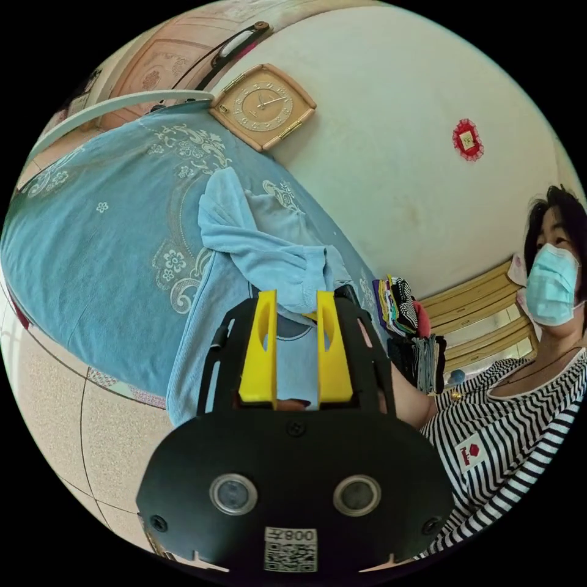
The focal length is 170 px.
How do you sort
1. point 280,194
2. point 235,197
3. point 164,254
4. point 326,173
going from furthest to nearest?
point 326,173, point 280,194, point 235,197, point 164,254

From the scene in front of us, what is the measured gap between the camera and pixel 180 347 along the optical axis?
0.671 feet

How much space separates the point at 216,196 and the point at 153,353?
320 mm

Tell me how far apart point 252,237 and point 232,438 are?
0.312 meters

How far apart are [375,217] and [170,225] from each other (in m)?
1.103

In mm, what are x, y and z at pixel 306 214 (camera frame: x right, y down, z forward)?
(50, -376, 716)

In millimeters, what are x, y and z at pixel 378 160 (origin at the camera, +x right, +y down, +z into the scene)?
(442, -730, 671)

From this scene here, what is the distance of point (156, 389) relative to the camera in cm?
16.6

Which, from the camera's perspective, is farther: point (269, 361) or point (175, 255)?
point (175, 255)

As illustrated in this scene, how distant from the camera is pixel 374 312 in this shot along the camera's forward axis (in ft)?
3.380

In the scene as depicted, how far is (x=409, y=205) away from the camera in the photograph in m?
0.856

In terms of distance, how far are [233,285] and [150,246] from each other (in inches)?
6.54

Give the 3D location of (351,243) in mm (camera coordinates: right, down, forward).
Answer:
(400, -388, 1147)

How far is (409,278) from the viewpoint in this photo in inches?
55.03

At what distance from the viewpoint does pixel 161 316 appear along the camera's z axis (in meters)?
0.198

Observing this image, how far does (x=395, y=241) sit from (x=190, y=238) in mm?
1278

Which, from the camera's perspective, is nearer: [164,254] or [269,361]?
[269,361]

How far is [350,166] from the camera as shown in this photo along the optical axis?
0.721m

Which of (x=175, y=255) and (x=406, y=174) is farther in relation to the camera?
(x=406, y=174)

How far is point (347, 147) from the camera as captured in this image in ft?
2.092

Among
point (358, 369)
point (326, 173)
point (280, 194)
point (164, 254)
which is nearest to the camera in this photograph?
point (358, 369)

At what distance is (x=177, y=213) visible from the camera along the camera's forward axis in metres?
0.260

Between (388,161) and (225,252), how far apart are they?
97.0 centimetres
